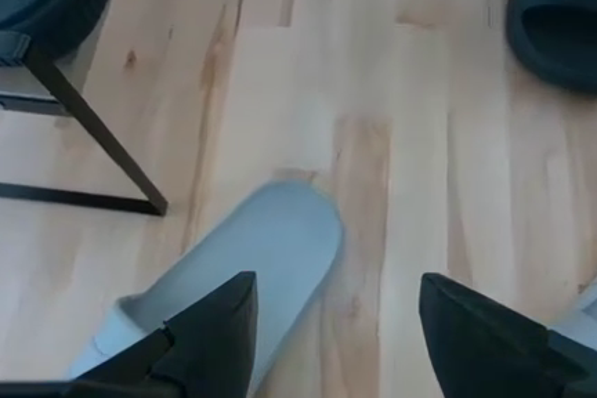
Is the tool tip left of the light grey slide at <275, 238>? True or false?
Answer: false
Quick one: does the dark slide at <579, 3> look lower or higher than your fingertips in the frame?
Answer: higher
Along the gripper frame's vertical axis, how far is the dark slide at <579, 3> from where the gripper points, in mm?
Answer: up 89
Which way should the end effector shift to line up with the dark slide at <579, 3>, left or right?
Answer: right
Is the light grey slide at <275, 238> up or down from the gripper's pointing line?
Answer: down
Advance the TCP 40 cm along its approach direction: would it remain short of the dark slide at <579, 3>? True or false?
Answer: false
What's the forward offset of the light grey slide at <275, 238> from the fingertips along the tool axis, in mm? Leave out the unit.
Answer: 176
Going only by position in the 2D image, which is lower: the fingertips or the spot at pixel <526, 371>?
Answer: the spot at pixel <526, 371>
